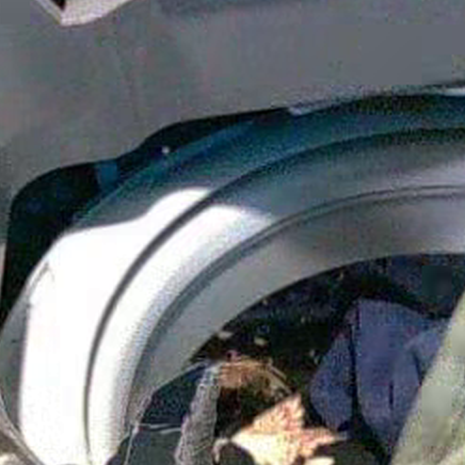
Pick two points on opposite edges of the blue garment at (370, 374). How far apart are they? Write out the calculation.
Physical size: about 10.4 cm
Opposite edges: (344, 432), (402, 305)
Size in pixels = sqrt((402 - 344)^2 + (432 - 305)^2) = 140 px
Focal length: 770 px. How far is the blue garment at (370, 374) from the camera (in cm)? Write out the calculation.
Depth = focal length * physical size / size in pixels = 770 * 10.4 / 140 = 57.2 cm
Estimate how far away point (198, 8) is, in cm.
33.0
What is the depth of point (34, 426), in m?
0.32
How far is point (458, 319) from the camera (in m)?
0.21
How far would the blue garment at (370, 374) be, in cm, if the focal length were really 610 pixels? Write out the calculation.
Depth = focal length * physical size / size in pixels = 610 * 10.4 / 140 = 45.3 cm
